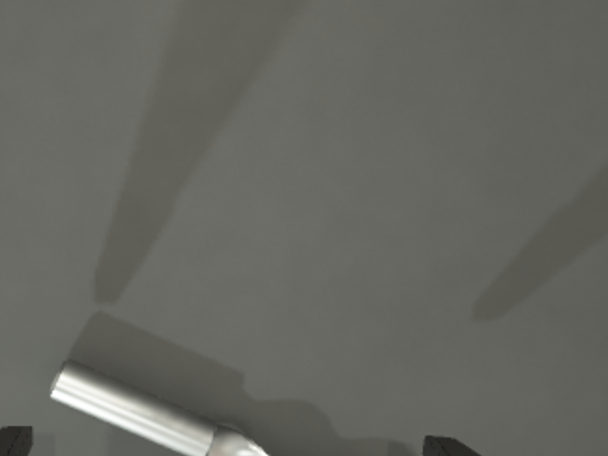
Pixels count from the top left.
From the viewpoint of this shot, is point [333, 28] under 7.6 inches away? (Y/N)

Y

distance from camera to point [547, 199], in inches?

roughly 5.2 inches

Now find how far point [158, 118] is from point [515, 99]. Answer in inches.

roughly 3.2 inches

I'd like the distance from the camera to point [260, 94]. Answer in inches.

roughly 4.4 inches

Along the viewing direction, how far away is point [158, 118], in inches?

roughly 4.3 inches

